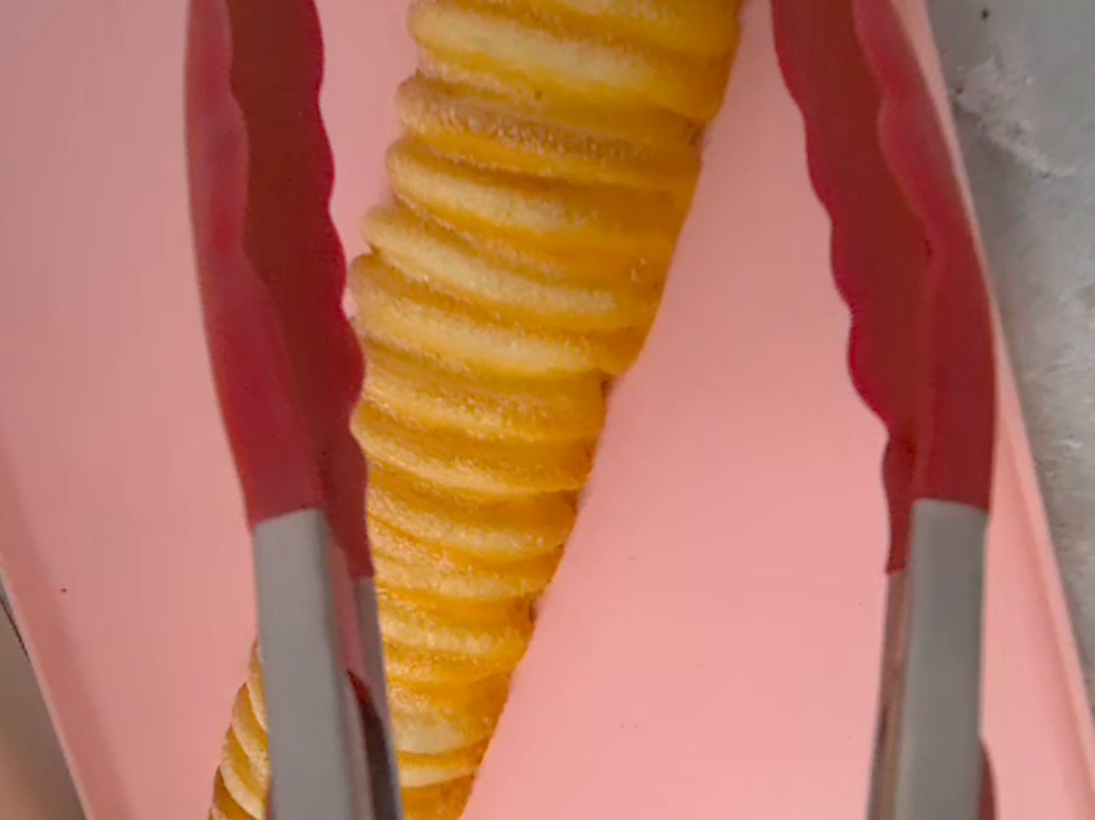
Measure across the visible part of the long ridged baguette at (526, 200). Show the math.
True size ≈ 5.5 cm
Endpoints: (387, 163), (673, 241)
Apparent size = √((673 - 387)² + (241 - 163)²) = 296 px
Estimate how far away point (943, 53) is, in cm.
18.9
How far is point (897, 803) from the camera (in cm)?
8.1
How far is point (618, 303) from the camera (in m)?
0.20
